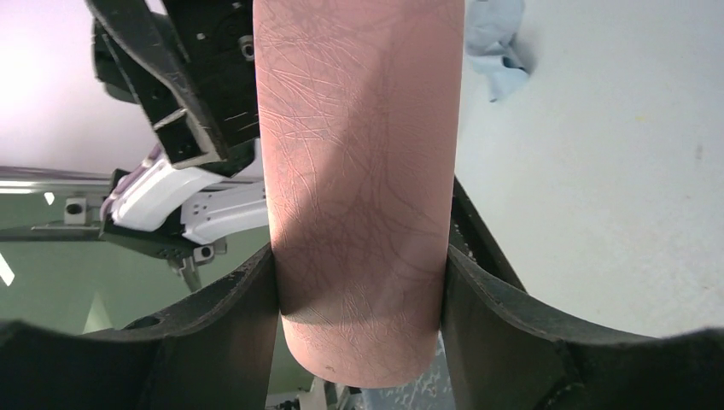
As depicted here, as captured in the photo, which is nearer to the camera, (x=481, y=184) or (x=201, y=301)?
(x=201, y=301)

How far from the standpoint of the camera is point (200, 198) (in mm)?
494

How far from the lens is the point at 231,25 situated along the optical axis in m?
0.21

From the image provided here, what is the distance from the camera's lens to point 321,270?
0.12 meters

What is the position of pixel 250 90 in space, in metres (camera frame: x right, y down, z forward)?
(-0.066, -0.066, 0.211)

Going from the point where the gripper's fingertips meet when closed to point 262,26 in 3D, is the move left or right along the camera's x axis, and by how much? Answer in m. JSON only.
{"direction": "left", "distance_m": 0.026}

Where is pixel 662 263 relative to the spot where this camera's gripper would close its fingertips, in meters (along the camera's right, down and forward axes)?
(0.184, 0.019, 0.074)

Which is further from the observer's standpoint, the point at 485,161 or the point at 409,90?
the point at 485,161

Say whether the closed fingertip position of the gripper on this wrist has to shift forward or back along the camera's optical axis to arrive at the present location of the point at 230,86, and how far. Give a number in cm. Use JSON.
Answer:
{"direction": "forward", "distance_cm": 5.8}

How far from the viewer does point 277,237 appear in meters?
0.12

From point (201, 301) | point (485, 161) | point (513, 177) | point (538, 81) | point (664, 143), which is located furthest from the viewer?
point (485, 161)

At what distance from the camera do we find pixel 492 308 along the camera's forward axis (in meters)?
0.08

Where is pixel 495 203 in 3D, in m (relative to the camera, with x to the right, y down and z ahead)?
(0.133, -0.001, 0.375)

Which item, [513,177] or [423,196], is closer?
[423,196]

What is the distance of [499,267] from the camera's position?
37.4 cm

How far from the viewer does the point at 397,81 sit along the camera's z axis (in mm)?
99

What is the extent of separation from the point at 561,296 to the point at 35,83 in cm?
81.4

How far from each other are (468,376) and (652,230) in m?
0.21

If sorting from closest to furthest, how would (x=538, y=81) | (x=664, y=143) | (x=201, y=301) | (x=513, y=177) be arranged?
(x=201, y=301), (x=664, y=143), (x=538, y=81), (x=513, y=177)

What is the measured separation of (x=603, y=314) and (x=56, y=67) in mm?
808

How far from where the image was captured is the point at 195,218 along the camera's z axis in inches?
19.06

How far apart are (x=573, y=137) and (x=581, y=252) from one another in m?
0.09

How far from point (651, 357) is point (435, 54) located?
8.3 cm

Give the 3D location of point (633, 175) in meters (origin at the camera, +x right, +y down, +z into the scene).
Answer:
(0.177, -0.020, 0.241)

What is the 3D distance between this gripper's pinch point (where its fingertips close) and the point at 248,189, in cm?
38.0

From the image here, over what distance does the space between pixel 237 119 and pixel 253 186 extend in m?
0.30

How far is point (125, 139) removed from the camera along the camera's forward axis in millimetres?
722
